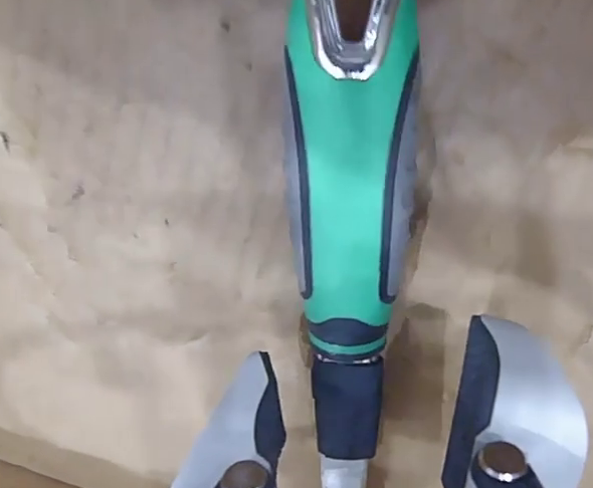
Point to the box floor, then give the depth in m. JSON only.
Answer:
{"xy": [61, 156], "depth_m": 0.146}

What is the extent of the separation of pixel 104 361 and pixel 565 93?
157 mm

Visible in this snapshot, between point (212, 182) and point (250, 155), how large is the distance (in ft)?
0.043

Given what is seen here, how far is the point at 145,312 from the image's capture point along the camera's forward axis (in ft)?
0.521

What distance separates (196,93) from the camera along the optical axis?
0.435 feet

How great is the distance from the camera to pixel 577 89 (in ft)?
0.368

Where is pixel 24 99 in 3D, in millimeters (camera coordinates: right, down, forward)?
(-68, -35, 142)

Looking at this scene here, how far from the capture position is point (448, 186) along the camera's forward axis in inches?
4.97

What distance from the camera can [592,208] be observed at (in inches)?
4.72

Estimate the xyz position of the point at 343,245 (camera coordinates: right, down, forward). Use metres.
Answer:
(0.010, 0.001, 0.112)

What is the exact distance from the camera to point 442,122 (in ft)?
0.399

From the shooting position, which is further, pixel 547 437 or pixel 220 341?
pixel 220 341

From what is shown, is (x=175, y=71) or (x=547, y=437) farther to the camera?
(x=175, y=71)

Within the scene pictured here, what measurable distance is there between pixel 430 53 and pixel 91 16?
0.079 metres

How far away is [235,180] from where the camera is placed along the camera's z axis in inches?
5.44

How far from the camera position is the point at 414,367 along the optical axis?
0.482 feet

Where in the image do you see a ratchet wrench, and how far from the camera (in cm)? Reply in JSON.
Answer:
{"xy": [346, 156], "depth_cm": 10.4}

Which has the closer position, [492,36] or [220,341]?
[492,36]

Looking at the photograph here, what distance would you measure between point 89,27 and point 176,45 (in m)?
0.021
